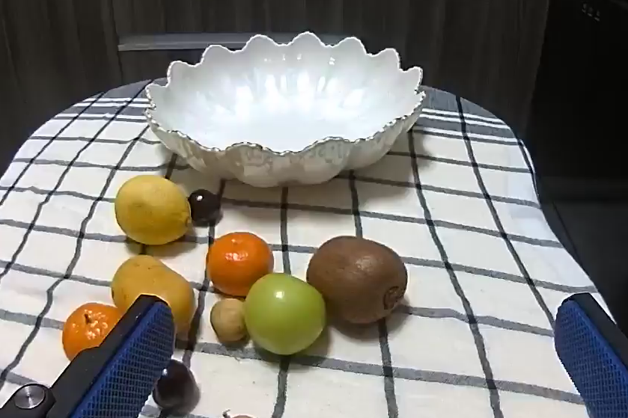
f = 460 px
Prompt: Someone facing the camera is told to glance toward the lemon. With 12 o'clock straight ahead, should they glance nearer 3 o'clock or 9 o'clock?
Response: 3 o'clock

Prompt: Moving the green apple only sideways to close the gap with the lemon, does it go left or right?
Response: left

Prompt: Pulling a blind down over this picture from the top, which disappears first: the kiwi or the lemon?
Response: the lemon

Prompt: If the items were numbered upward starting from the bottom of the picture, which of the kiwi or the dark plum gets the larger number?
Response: the dark plum

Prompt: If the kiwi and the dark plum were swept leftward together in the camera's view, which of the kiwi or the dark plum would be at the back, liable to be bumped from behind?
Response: the kiwi

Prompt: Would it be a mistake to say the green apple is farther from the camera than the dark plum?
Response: yes

